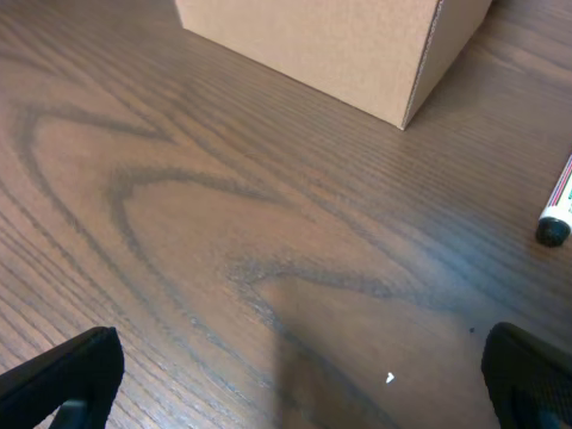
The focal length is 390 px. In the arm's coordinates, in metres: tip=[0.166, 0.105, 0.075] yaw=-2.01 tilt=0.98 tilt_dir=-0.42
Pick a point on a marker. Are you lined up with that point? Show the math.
Marker: pixel (559, 215)
Going straight down, the gripper lands at: (304, 396)
Gap right in the picture ~ 0.128 m
Gap up in the picture ~ 0.081 m
Picture right, in the arm's axes = (cos(yaw), sin(yaw)) = (cos(-2.01), sin(-2.01)) = (-0.425, -0.905)
Picture up, in the arm's axes = (-sin(yaw), cos(yaw)) = (0.905, -0.425)
Move = gap right * picture right + gap up * picture up = 0.128 * (-0.425, -0.905) + 0.081 * (0.905, -0.425) = (0.019, -0.150) m
Target = tip + move = (0.166, 0.105) + (0.019, -0.150) = (0.185, -0.045) m
Distance to move = sqrt(0.019**2 + (-0.150)**2) = 0.151 m
Lined up (within 0.02 m)? 0.151 >= 0.02, so no
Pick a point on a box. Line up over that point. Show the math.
Box: pixel (368, 49)
Going straight down, the gripper lands at: (304, 396)
Gap right in the picture ~ 0.035 m
Gap up in the picture ~ 0.165 m
Picture right, in the arm's axes = (cos(yaw), sin(yaw)) = (cos(-2.01), sin(-2.01)) = (-0.425, -0.905)
Picture up, in the arm's axes = (-sin(yaw), cos(yaw)) = (0.905, -0.425)
Move = gap right * picture right + gap up * picture up = 0.035 * (-0.425, -0.905) + 0.165 * (0.905, -0.425) = (0.134, -0.102) m
Target = tip + move = (0.166, 0.105) + (0.134, -0.102) = (0.300, 0.003) m
Distance to move = sqrt(0.134**2 + (-0.102)**2) = 0.168 m
Lined up before the move (within 0.02 m)? 0.168 >= 0.02, so no
